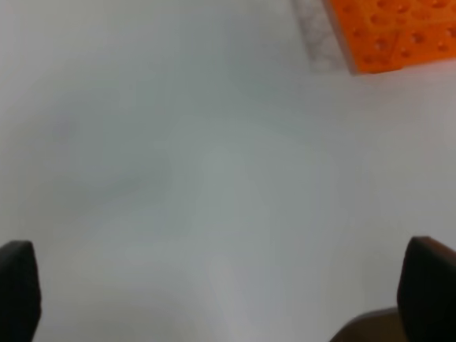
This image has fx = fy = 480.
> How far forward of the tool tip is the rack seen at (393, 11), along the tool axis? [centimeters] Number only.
28.6
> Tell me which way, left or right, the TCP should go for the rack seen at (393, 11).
right
